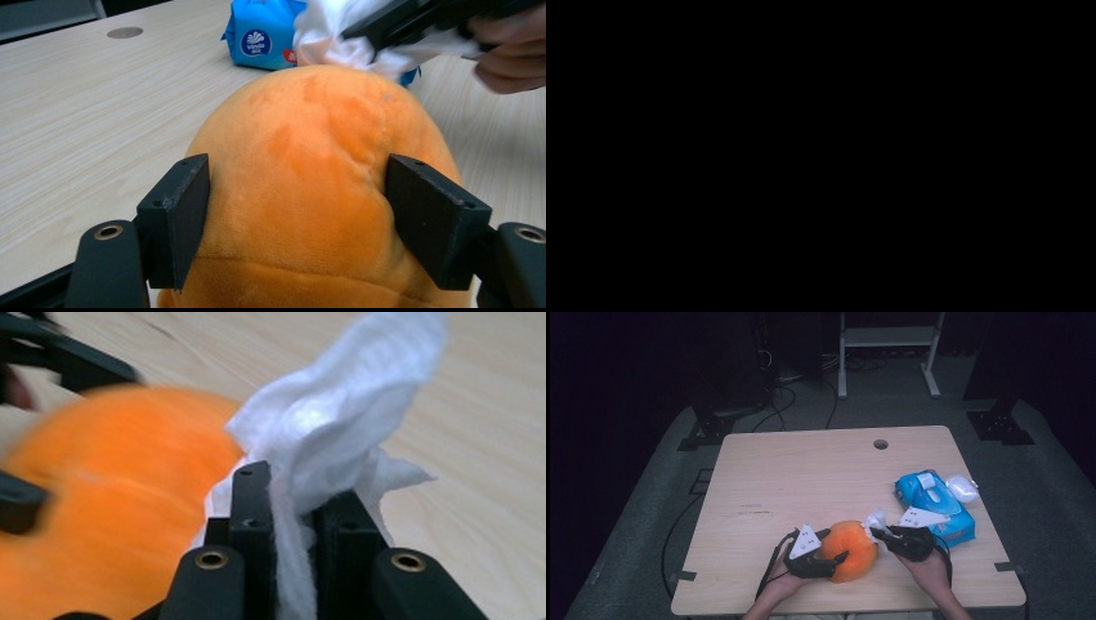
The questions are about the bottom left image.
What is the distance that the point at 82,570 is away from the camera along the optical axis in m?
0.094

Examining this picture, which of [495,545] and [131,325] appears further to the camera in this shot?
[131,325]

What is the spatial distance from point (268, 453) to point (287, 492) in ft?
0.040

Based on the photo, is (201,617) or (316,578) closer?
(201,617)

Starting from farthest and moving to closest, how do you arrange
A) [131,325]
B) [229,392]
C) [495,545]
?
[131,325] → [229,392] → [495,545]

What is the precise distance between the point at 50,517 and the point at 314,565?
72mm

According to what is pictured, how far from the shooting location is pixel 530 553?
200 mm

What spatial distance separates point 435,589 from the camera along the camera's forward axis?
0.204ft

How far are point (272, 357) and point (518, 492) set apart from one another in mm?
199

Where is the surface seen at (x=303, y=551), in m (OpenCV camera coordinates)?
(0.006, 0.017, 0.082)

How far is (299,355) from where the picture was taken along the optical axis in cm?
33.3

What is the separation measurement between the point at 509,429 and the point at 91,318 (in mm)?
382

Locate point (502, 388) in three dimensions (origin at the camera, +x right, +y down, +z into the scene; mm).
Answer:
(160, -54, 292)

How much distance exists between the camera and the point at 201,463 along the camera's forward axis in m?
0.109

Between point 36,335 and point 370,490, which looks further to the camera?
point 36,335

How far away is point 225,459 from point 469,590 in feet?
0.456

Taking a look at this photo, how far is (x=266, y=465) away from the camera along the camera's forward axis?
9.3 centimetres

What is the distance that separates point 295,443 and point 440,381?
251mm

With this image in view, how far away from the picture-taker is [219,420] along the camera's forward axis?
0.412ft

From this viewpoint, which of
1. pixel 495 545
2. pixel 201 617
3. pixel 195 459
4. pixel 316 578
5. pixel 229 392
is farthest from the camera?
pixel 229 392

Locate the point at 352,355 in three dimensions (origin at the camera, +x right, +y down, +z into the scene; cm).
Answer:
(1.8, -2.5, 9.3)

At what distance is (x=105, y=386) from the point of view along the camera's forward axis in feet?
0.566

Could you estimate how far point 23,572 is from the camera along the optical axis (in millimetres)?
95
